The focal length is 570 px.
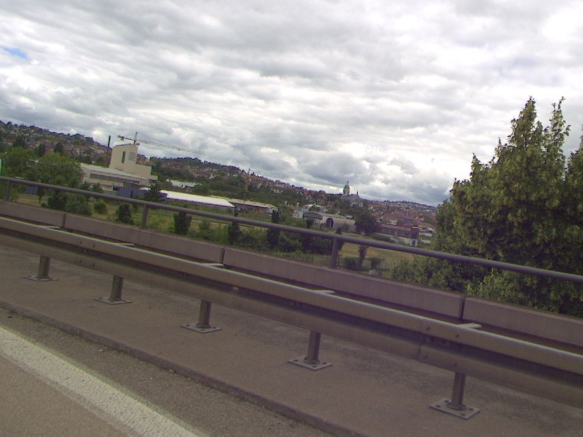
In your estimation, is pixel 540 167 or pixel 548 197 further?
pixel 540 167

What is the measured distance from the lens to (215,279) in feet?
16.7

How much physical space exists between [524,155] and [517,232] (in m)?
1.09

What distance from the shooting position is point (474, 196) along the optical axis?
8.21 m

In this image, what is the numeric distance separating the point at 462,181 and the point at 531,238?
1418 millimetres

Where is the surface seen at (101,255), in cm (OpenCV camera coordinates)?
(-189, 37, 620)

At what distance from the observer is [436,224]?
22.3 meters

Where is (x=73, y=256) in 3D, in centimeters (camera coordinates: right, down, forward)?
(-224, 39, 642)

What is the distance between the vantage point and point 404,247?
538 cm

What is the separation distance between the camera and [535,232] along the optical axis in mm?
8801

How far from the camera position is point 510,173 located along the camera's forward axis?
25.0 feet

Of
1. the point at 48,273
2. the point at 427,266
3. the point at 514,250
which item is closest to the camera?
the point at 48,273

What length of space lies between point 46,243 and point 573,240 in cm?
666

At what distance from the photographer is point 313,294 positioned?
6129 mm

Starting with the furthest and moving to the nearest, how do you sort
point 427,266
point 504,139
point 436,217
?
point 436,217, point 427,266, point 504,139

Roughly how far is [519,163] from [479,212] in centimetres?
105

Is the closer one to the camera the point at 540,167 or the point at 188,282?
the point at 188,282

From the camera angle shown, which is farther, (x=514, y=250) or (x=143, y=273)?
(x=514, y=250)

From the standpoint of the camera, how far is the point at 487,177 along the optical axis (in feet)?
28.5

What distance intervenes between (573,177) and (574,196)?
0.30 meters

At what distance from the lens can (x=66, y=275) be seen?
7.77m

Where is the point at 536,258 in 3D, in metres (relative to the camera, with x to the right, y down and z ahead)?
(3.72, 0.60, 8.14)

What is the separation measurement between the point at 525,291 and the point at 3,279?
267 inches
